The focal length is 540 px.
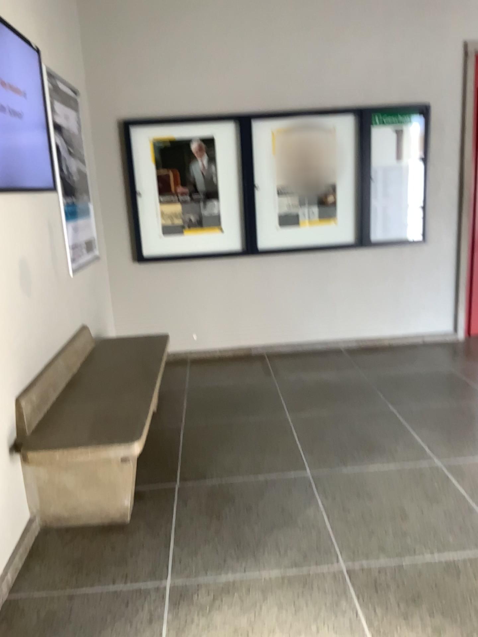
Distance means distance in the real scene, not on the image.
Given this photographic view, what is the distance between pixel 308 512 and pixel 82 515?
1.03m

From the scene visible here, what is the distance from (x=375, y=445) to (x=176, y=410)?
134 cm

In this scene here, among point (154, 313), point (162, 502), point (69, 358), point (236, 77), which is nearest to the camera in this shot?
point (162, 502)

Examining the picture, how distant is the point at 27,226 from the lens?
2.61 metres

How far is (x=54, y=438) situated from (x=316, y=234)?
2.94m

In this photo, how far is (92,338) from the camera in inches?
146

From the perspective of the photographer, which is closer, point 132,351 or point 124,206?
point 132,351

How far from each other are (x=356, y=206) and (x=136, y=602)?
349 centimetres

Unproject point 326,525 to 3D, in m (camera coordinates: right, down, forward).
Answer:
(0.38, 0.92, 2.35)

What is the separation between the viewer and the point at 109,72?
415cm

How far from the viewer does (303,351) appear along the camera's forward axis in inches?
186

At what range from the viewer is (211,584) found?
79.8 inches

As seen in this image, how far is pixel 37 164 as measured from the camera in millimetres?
2561

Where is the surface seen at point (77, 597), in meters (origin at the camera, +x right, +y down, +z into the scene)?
(-0.61, 1.05, 2.00)

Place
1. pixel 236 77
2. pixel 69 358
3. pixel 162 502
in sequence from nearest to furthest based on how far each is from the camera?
pixel 162 502 < pixel 69 358 < pixel 236 77

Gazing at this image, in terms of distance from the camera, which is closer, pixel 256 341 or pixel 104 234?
pixel 104 234

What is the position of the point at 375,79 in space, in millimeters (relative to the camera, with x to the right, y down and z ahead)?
(1087, -1896, 4281)

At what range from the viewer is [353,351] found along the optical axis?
472 cm

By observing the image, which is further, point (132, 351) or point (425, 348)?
point (425, 348)

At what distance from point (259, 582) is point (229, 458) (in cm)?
97

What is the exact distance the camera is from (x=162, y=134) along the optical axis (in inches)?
168

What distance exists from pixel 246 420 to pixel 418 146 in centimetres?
270

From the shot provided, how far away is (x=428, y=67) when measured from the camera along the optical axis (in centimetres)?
428
